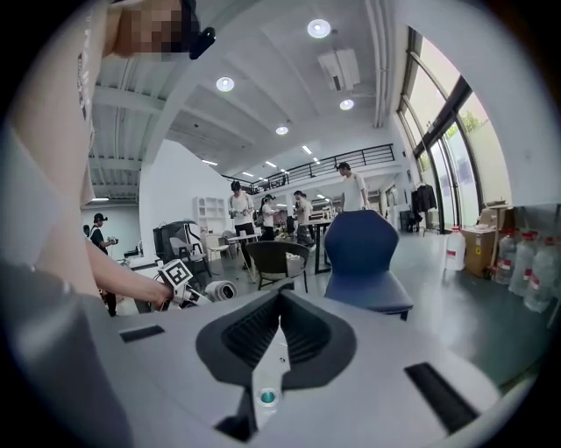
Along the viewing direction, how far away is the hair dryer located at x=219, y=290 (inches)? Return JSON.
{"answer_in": 14.3}
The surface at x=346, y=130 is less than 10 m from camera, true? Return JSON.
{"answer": true}
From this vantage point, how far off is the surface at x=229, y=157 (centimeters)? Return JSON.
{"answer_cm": 785.7}
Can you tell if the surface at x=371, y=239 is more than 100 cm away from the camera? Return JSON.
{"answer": false}
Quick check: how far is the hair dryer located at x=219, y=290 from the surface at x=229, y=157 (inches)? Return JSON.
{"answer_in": 371.8}
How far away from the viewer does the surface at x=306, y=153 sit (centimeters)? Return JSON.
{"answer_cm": 725.6}
